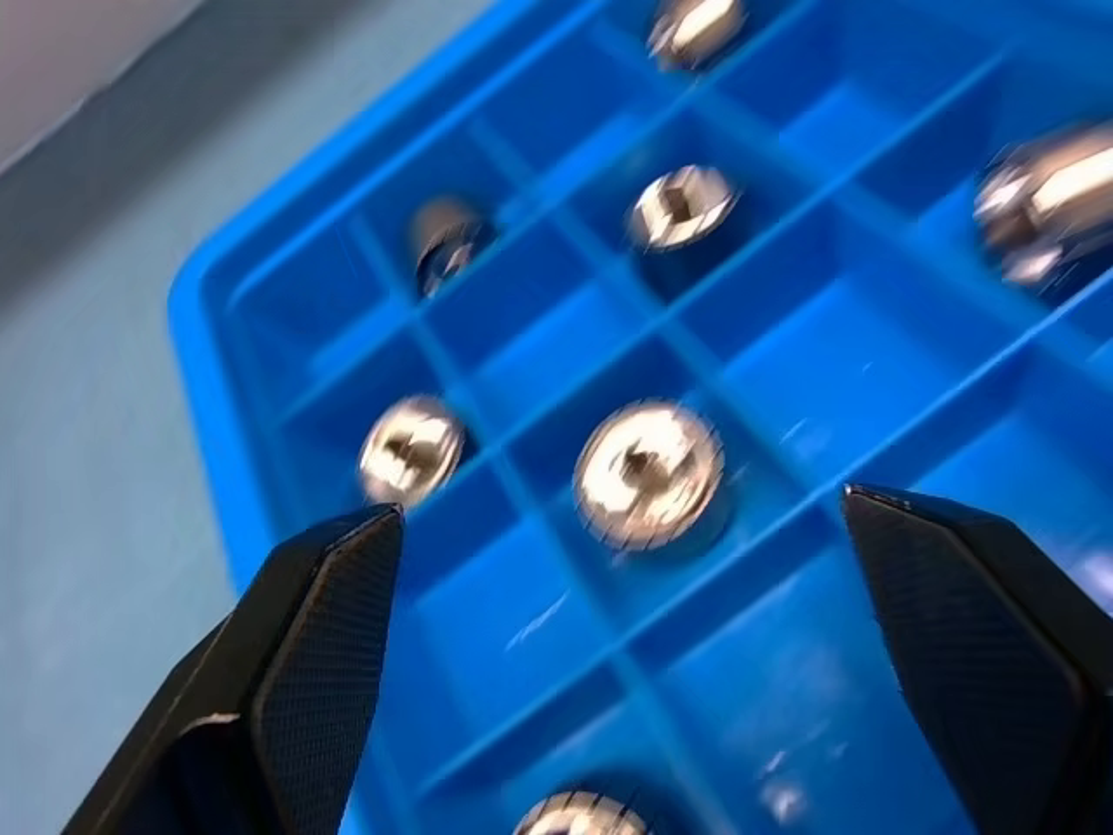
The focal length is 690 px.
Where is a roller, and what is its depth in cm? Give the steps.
Pixel: (649, 474)
Opposite edges: (592, 529), (701, 419)
Apparent span = √((701 - 592)² + (529 - 419)²) = 155 px
Physical span ≈ 3.7 cm
Depth = focal length · physical span / apparent span = 690 · 3.7 / 155 = 16.5 cm
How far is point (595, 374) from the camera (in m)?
0.175
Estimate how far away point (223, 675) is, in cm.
6.3
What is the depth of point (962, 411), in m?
0.146
